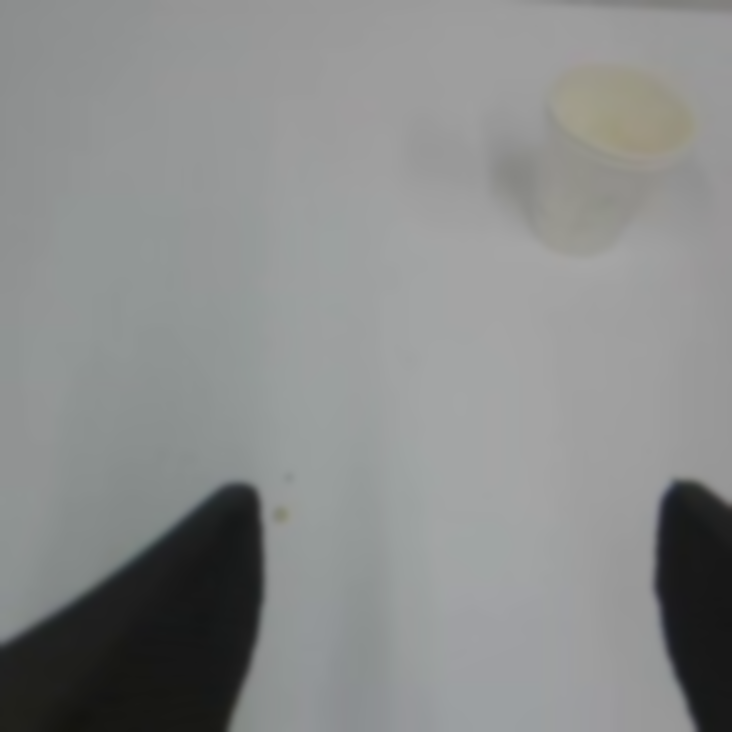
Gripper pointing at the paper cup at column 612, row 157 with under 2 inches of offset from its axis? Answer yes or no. No
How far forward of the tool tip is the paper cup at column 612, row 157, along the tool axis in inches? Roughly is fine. Approx. 11 inches
